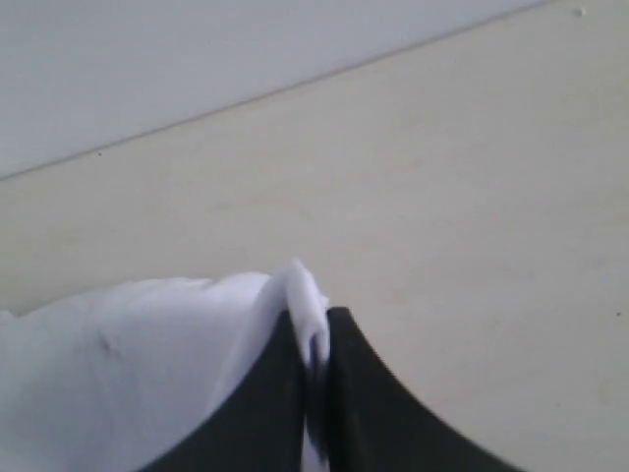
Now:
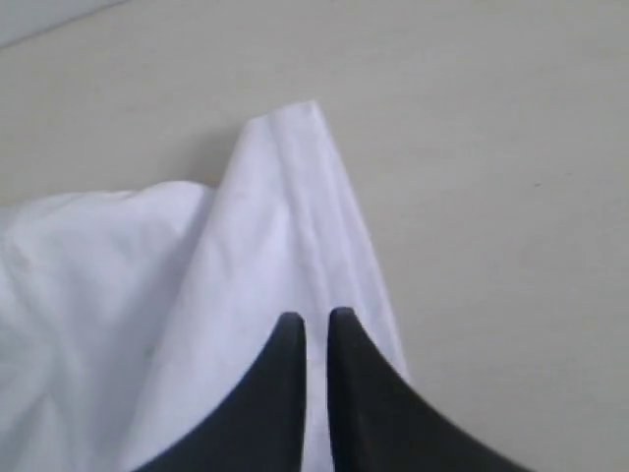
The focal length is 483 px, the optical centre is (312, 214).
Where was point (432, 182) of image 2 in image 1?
[488, 304]
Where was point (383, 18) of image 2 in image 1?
[441, 147]
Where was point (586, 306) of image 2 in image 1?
out of view
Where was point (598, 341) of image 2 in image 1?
out of view
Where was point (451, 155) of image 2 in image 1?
[507, 279]
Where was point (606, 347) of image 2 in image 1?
out of view
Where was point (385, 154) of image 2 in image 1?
[441, 273]
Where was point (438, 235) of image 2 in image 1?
[494, 358]
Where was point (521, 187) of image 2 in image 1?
[578, 317]
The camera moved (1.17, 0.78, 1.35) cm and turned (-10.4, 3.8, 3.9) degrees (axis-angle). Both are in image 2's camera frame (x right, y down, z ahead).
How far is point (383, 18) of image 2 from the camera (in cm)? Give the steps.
Match in image 1: (441, 147)
Lens distortion: small
Without the rotation = (441, 147) rotated by (10.4, -3.8, -3.9) degrees = (404, 48)
Disparity in y = 48 − 18 = 30 px
Pixels from centre = 48 − 214 = -166 px
Depth = (focal length × move down − pixels from centre × move ahead) / disparity = (483 × 0.78 − (-166) × 1.35) / 30 = (376.74 − (-224.1)) / 30 = 600.84 / 30 = 20.0 cm
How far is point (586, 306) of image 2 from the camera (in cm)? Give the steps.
Match in image 1: out of view, so can't triangulate
Estimated depth ≈ 17.0 cm
